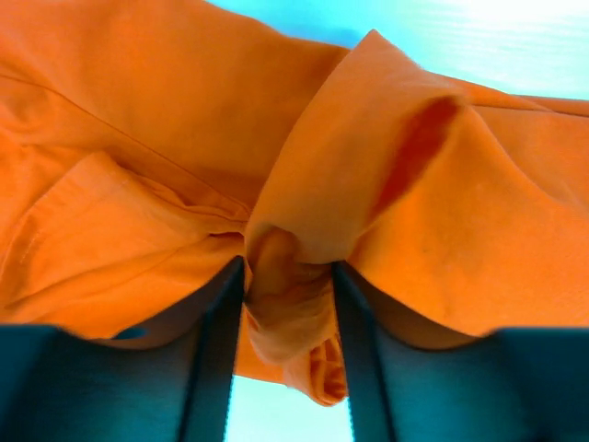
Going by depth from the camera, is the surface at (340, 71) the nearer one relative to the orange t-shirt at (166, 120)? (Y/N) Y.
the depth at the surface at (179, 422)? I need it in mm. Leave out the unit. 66
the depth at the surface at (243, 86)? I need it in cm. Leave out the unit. 16.0
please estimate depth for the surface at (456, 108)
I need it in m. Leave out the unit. 0.124
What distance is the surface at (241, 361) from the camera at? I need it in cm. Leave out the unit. 21.9
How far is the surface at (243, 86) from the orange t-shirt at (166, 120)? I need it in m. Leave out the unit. 0.041
